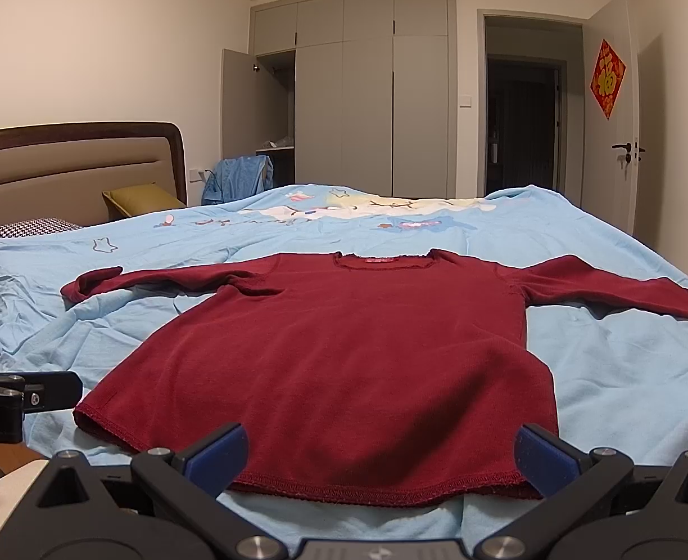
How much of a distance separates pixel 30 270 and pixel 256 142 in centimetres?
303.5

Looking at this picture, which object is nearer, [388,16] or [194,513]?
[194,513]

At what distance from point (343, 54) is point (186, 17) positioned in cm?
124.8

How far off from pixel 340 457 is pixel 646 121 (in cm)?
296.3

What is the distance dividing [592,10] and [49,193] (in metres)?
3.566

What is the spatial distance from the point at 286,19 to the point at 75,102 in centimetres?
195.6

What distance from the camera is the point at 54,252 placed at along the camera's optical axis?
0.766 metres

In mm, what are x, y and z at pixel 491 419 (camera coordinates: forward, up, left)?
(264, -95, -101)

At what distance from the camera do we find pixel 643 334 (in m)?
0.361

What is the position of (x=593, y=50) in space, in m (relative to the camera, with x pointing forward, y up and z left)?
(2.148, 1.621, -1.613)

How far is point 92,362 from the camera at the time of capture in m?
0.393

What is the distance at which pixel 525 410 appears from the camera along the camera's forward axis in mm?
257

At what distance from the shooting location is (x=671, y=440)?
19.4cm

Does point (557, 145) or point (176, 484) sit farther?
point (557, 145)

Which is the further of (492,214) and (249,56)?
(249,56)

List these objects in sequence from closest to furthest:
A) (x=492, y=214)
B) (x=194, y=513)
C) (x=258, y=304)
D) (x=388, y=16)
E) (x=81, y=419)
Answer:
(x=194, y=513), (x=81, y=419), (x=258, y=304), (x=492, y=214), (x=388, y=16)

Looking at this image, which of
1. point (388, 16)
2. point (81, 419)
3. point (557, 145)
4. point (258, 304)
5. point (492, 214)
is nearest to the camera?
point (81, 419)

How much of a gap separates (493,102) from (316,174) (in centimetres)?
212.0

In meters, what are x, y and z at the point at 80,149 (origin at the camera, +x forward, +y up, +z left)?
(1.709, 0.676, 1.317)

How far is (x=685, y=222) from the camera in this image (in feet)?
5.603

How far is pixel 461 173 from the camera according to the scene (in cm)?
289.7

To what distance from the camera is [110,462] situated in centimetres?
27.6

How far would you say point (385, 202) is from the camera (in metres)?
1.762
